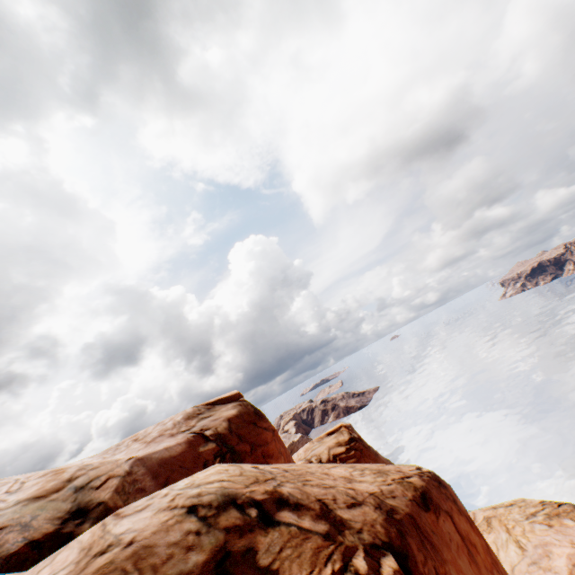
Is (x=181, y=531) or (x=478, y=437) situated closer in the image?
(x=181, y=531)

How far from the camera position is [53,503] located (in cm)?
827

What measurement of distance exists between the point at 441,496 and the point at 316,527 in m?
6.48

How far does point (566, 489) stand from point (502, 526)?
1288 inches

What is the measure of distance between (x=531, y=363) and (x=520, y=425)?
30813mm

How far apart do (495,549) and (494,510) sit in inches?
96.4

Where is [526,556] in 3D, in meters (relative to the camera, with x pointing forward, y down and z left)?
(12.58, 11.77, -10.48)

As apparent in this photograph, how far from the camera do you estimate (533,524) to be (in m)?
13.9

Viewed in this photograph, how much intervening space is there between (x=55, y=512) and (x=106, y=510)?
1.28 metres

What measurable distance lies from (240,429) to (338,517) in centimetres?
896

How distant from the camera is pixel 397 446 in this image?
68.9 m

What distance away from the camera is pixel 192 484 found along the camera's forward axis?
7.54 metres

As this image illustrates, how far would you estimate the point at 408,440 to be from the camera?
227 feet

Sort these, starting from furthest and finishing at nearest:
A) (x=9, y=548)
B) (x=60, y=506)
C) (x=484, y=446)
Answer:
(x=484, y=446) > (x=60, y=506) > (x=9, y=548)

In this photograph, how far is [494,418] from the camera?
190 ft

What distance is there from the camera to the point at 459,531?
9109mm

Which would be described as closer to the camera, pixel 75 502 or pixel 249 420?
pixel 75 502

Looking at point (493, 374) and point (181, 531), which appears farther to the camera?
point (493, 374)

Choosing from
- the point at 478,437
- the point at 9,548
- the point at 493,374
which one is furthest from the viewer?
the point at 493,374

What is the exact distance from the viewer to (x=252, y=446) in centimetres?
1377

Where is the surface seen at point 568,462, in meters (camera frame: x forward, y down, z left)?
(38.03, 23.12, -37.14)

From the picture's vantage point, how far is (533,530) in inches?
532

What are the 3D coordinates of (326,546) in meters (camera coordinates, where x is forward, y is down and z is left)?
(5.88, 5.30, -0.80)
